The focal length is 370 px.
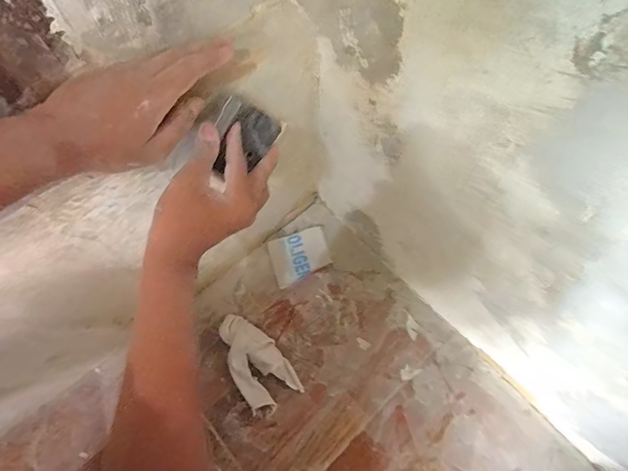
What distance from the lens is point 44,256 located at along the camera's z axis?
36.1 centimetres

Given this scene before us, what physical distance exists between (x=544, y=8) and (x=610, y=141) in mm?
90

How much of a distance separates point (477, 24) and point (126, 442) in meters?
0.399

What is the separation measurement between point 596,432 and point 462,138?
412 mm

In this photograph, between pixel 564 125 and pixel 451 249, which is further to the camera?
pixel 451 249

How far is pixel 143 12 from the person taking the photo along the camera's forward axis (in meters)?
0.309

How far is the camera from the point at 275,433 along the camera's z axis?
0.540 meters

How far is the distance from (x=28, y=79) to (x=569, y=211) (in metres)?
0.418

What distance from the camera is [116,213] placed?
38.1 centimetres

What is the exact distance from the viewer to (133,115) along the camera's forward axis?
290 millimetres

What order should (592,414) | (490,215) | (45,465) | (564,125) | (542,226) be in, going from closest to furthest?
(564,125) → (542,226) → (490,215) → (592,414) → (45,465)

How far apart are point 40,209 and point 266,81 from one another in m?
0.236

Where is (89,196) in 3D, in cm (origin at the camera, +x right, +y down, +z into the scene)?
(-19.8, -3.5, 34.5)

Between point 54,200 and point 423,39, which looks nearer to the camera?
point 423,39

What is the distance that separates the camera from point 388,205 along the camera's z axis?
0.500 m

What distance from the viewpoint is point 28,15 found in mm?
266

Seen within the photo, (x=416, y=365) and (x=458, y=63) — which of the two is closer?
(x=458, y=63)

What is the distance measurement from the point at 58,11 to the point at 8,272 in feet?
0.730

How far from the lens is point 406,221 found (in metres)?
0.493

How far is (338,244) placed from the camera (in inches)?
26.33

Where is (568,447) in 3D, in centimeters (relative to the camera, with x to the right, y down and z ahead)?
(36.6, 30.5, 51.5)

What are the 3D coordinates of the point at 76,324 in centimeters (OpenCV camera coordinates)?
(-28.3, 10.6, 46.6)

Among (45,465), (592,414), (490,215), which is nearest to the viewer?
(490,215)
